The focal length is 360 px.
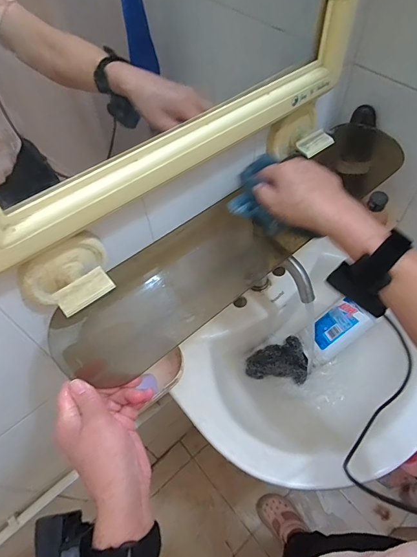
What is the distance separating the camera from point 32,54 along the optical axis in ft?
2.003

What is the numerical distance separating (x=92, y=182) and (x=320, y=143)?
0.350m

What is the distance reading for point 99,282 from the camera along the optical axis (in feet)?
1.358

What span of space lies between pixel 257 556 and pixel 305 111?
1295 mm

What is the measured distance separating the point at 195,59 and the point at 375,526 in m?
1.488

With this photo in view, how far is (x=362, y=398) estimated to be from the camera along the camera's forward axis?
67.0cm

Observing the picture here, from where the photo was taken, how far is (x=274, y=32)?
0.646 meters

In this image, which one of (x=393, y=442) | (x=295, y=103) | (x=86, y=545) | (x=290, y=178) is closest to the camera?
(x=86, y=545)

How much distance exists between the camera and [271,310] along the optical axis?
68.0 cm

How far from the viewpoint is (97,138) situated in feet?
3.448

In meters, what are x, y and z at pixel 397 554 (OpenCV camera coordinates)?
(0.128, 0.186, 0.235)

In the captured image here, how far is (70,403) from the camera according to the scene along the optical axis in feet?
1.143

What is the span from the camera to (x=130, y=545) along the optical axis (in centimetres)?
29.1

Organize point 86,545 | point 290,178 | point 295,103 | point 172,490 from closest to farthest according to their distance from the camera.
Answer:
1. point 86,545
2. point 290,178
3. point 295,103
4. point 172,490

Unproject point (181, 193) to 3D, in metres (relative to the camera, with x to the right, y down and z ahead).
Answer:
(-0.042, -0.136, 0.574)

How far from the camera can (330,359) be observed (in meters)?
0.714

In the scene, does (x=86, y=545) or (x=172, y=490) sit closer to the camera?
(x=86, y=545)

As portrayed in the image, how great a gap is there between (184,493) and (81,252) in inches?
43.41

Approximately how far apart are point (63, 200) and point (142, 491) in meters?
0.278

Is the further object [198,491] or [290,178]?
[198,491]

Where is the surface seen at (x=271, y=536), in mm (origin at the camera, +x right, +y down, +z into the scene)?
(209, 848, 1171)

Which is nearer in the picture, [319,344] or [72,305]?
[72,305]

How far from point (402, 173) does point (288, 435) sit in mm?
501
